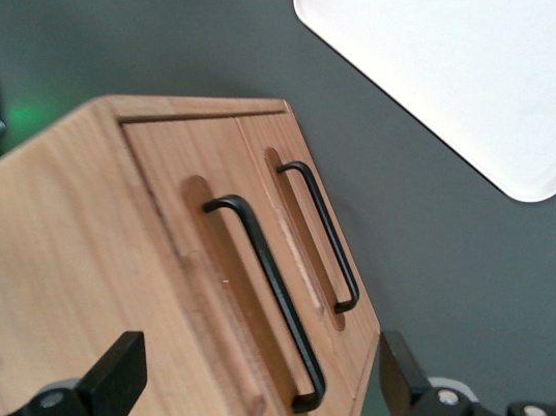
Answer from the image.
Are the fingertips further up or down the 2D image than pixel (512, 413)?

The fingertips are further up in the 2D image.

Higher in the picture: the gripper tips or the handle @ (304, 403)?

In the picture, the gripper tips appear higher than the handle @ (304, 403).

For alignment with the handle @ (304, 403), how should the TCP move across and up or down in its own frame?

0.025 m to the right and 0.114 m down to line up with the handle @ (304, 403).

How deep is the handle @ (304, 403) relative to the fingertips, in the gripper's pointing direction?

Around 0.128 m to go.

